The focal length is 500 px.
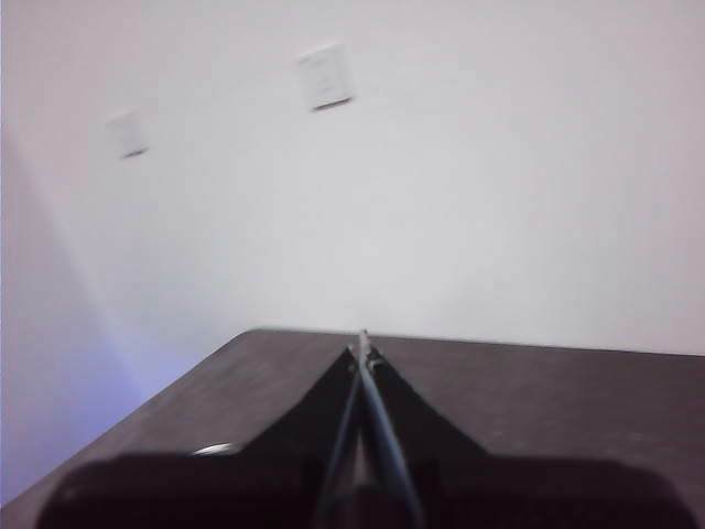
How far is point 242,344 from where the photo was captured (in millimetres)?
1157

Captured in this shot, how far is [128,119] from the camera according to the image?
1109 millimetres

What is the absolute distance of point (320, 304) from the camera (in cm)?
108.9

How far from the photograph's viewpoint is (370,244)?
956mm

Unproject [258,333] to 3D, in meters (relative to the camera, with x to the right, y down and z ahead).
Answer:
(-0.249, 0.170, 1.197)

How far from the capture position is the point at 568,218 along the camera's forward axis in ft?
2.491

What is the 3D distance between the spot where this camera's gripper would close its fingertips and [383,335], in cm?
90.3

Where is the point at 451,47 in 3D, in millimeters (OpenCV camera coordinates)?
(132, -317, 735)

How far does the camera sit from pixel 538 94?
0.707 metres

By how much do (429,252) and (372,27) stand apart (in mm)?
386

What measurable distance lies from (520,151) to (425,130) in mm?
154

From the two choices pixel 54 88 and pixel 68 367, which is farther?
pixel 68 367

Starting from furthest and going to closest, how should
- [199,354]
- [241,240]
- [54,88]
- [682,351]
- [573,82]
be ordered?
[199,354]
[54,88]
[241,240]
[682,351]
[573,82]

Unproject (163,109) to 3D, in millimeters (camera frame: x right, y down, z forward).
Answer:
(-416, -323, 1050)

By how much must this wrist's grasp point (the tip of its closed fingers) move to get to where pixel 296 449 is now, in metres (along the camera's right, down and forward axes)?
(-0.010, 0.004, -0.055)

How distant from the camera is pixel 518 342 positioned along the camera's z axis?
0.889 meters

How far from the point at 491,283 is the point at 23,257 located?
1.217 meters

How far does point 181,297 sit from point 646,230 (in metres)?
1.059

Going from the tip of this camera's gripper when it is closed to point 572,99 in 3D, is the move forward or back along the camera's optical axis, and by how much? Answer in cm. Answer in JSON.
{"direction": "forward", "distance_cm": 55.4}

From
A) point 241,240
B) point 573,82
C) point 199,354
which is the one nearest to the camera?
point 573,82

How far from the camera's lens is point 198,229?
3.793 feet

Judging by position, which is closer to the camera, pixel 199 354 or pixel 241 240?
pixel 241 240

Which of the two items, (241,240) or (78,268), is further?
(78,268)

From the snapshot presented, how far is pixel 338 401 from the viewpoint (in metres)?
0.097

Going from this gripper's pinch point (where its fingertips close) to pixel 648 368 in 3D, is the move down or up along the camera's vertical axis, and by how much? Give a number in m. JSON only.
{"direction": "down", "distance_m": 0.128}

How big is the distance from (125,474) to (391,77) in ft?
2.659

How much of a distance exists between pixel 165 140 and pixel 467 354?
0.774 metres
